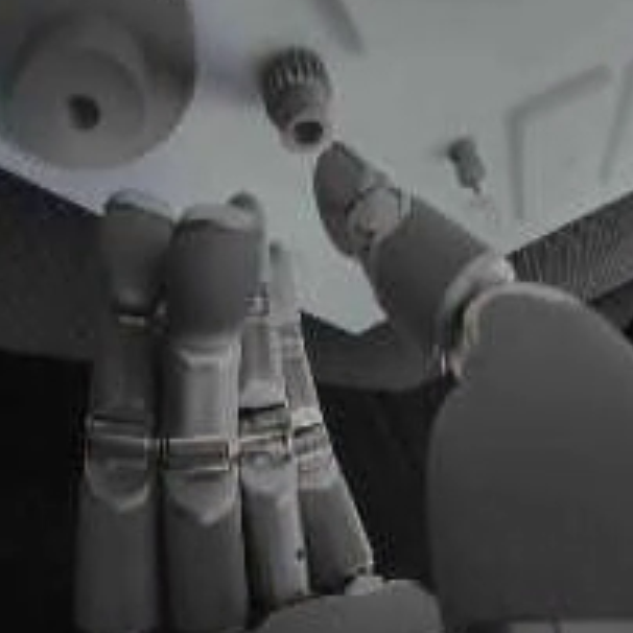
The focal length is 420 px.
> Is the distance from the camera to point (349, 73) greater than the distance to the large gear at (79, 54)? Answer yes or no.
Yes
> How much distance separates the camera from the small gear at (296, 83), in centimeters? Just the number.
12.1
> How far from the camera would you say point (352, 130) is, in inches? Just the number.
6.3
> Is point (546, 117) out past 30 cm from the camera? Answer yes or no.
No
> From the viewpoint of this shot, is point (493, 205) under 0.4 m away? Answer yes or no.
Yes
